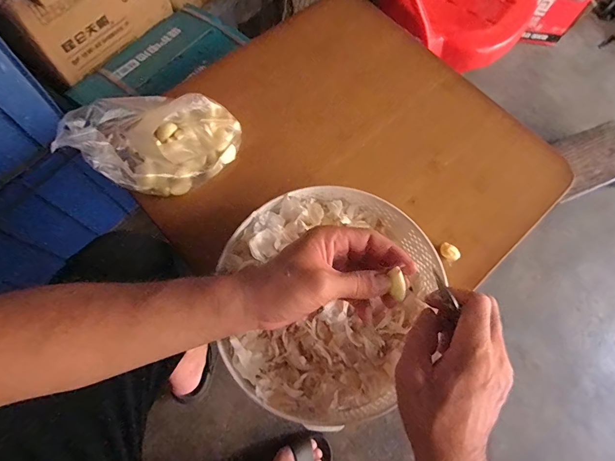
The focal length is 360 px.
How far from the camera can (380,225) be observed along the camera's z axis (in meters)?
0.418

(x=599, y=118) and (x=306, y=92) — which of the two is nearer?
(x=306, y=92)

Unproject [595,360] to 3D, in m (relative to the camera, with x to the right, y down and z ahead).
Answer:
(0.693, 0.313, 0.853)

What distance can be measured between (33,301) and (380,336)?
31.1cm

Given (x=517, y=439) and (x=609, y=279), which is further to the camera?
(x=609, y=279)

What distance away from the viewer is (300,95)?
1.720 ft

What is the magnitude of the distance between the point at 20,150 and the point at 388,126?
612mm

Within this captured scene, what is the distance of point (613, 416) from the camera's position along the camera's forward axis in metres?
0.815

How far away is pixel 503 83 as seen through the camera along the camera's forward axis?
1.179 metres

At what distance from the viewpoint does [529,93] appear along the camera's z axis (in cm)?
113.7

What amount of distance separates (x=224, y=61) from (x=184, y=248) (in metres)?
0.285

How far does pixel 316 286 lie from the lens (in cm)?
28.0

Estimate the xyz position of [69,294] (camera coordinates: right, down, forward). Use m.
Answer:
(-0.192, 0.052, 0.295)

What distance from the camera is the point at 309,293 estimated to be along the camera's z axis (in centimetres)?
28.0

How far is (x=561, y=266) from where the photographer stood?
0.942m

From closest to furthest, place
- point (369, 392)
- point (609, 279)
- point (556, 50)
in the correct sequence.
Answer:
1. point (369, 392)
2. point (609, 279)
3. point (556, 50)

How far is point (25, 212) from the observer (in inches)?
25.78

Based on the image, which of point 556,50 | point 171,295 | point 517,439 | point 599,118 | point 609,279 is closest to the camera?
point 171,295

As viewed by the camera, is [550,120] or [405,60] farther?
[550,120]

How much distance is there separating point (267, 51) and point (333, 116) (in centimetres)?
14.4

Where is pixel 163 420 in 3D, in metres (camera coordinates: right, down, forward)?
(-0.310, 0.410, 0.783)

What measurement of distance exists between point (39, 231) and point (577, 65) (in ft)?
4.834

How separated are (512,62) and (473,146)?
3.127 feet
